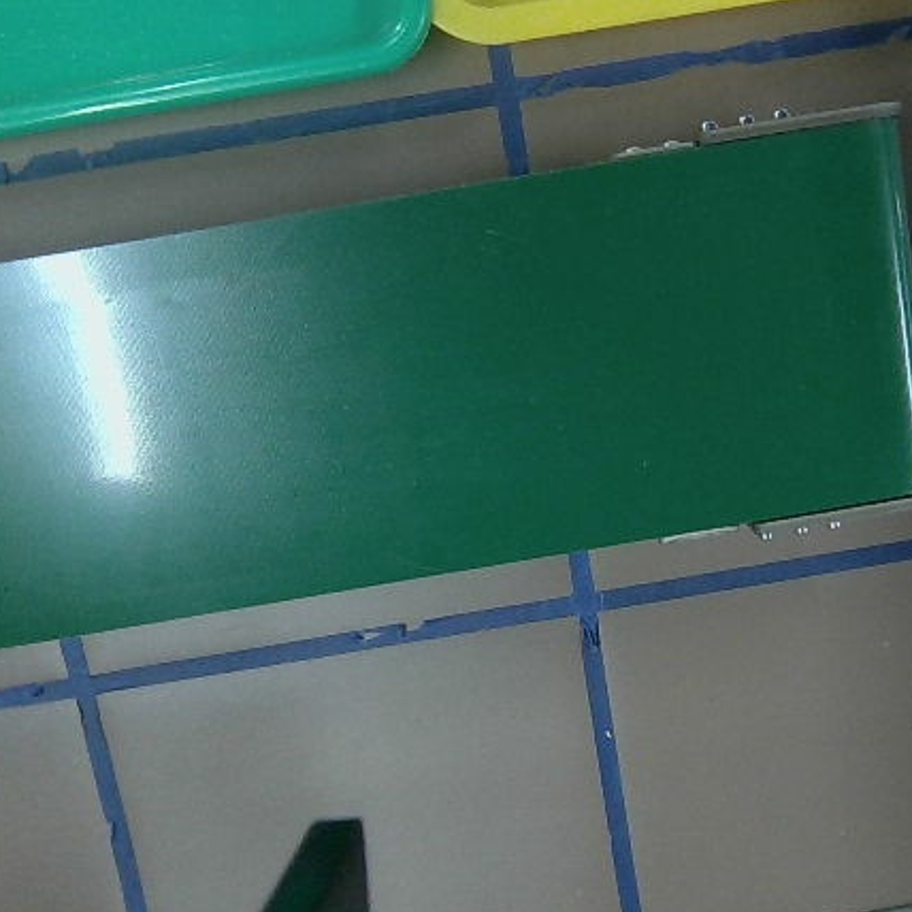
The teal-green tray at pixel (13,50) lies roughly 44.2 cm from the fingertips.
